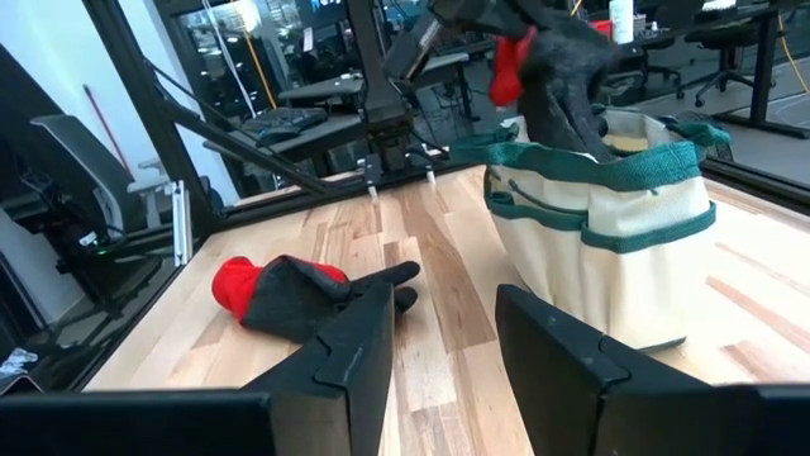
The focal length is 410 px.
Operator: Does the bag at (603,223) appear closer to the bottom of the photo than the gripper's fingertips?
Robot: No
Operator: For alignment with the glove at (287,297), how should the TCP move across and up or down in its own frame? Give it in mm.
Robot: Left 137 mm; down 157 mm
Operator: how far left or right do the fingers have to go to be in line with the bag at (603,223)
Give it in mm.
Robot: Right 100 mm
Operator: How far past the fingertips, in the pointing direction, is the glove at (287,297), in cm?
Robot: Approximately 27.2 cm
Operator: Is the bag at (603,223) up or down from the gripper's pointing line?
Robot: Down
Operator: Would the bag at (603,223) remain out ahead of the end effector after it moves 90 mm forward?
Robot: Yes
